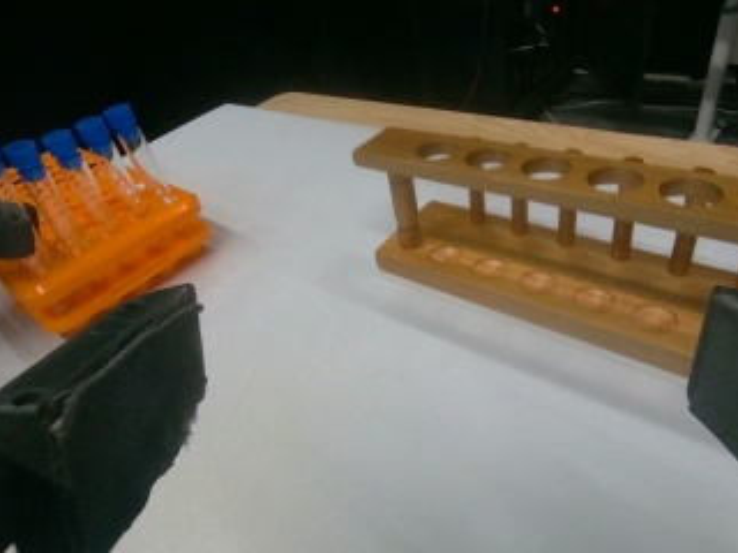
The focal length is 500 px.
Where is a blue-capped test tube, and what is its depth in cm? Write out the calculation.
Position in the image: (21, 153)
Edge pixels: (16, 142), (75, 254)
Span in the image = sqrt((75 - 16)^2 + (254 - 142)^2) = 127 px
Real span: about 7.5 cm
Depth = focal length * real span / span in the image = 500 * 7.5 / 127 = 29.5 cm
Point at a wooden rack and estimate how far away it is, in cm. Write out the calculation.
Position in the image: (616, 293)
Edge pixels: (600, 344), (625, 159)
Span in the image = sqrt((625 - 600)^2 + (344 - 159)^2) = 187 px
Real span: about 9.0 cm
Depth = focal length * real span / span in the image = 500 * 9.0 / 187 = 24.1 cm
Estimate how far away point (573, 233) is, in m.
0.29
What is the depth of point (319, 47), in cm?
156.5
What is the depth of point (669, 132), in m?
1.67
